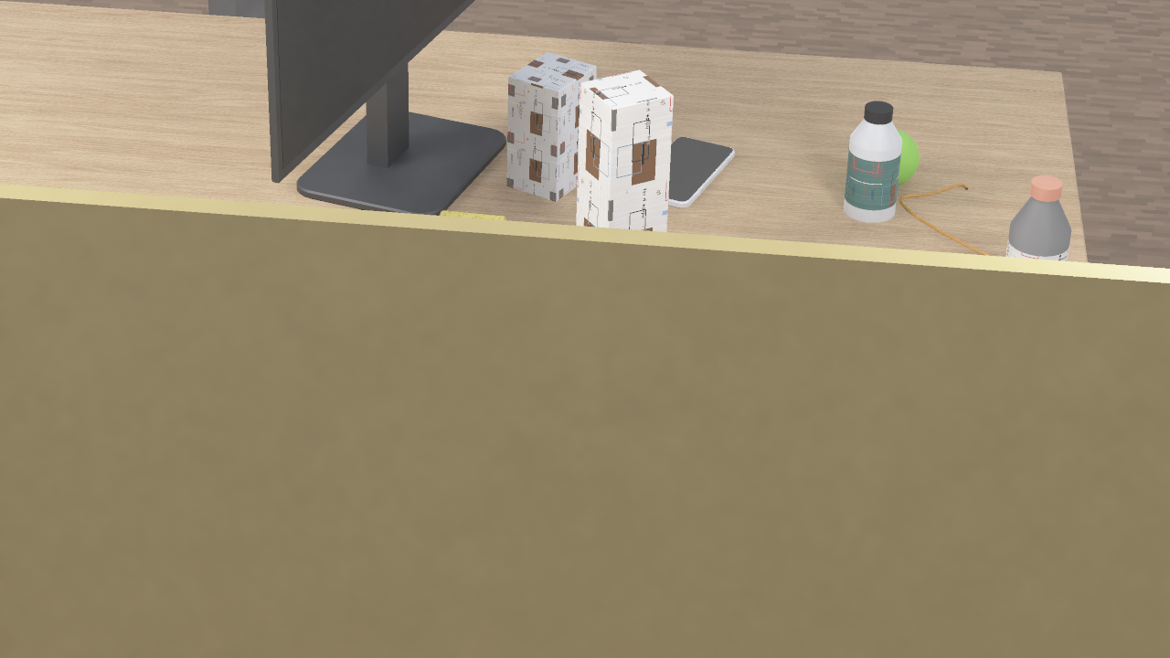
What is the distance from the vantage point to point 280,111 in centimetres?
246.6

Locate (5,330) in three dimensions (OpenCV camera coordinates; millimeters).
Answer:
(-412, 1, 1812)

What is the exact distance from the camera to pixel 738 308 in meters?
1.742

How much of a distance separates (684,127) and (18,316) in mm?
1231

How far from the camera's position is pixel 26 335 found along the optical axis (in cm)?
181.2

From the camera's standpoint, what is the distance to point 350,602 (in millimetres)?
1906

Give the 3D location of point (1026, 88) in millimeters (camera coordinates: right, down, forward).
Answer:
(522, -285, 3015)

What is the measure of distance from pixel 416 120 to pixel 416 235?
1154 mm

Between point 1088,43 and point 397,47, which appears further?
point 1088,43

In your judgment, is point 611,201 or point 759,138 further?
point 759,138

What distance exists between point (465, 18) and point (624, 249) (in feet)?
9.907

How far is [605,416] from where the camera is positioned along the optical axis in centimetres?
179.8

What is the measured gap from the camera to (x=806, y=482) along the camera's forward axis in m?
1.809

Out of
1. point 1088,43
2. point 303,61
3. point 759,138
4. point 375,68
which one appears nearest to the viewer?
point 303,61

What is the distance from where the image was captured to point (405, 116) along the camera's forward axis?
2.790 metres

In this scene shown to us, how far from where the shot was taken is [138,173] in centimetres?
277.1

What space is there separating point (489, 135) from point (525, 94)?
161 millimetres
